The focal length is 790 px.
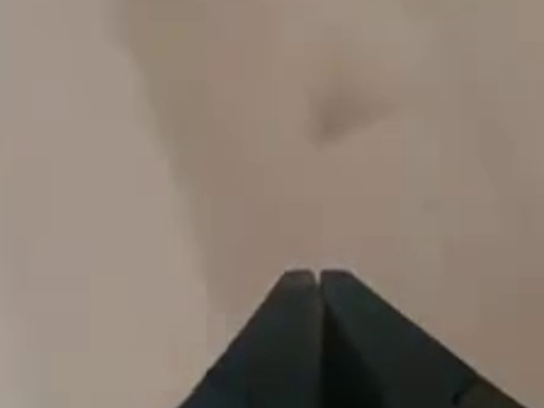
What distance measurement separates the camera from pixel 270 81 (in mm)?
234

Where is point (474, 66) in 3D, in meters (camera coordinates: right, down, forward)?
(0.055, -0.038, 0.215)

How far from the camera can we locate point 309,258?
0.226 metres

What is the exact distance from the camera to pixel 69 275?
251 mm

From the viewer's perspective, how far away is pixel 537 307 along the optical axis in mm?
206

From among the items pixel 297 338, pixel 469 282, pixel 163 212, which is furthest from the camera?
pixel 163 212

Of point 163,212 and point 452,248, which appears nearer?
point 452,248

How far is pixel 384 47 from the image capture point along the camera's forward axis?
22.4 centimetres

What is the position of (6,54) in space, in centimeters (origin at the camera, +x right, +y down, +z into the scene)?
(-9.2, -5.2, 26.6)

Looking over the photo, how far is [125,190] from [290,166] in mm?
55

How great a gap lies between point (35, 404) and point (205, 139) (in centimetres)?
10.1

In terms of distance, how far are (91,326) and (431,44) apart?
13.3 centimetres

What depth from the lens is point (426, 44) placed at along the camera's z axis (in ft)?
0.722

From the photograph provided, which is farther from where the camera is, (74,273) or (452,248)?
(74,273)

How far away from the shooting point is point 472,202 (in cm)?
21.3

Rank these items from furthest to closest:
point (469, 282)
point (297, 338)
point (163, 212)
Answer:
point (163, 212), point (469, 282), point (297, 338)

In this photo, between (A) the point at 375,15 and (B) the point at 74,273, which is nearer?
(A) the point at 375,15

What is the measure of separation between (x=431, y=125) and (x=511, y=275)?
0.149ft

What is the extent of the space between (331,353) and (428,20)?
0.515ft

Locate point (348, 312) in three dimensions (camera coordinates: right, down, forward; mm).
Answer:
(8, 12, 88)

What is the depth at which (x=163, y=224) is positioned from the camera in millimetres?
241

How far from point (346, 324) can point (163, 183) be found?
164mm

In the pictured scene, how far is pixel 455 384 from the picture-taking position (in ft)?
0.234
